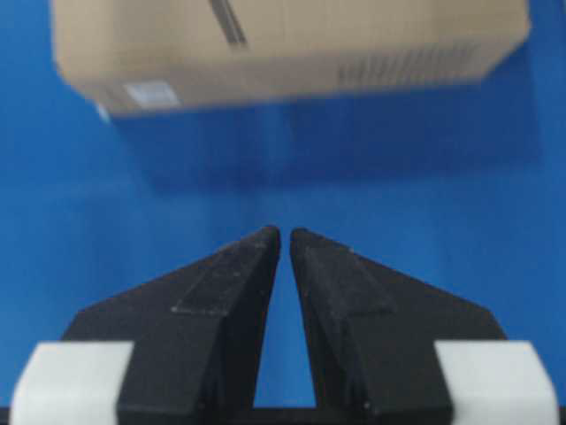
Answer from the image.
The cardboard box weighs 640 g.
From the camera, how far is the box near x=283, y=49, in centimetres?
24.9

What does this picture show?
It shows a gripper's two black fingers over a blue surface, with a tan cardboard box at the far side.

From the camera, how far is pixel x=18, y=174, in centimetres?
31.1

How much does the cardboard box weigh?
640 g

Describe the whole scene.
A tan cardboard box with a dark stripe and some faint printing lies at the top of the view, on or above a plain blue surface. The two black fingers of a gripper reach in from the bottom, with a white part on either side. The rest of the surface looks empty.

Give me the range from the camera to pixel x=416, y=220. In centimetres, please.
30.5

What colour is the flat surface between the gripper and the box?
Blue

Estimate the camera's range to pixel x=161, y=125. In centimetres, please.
31.2

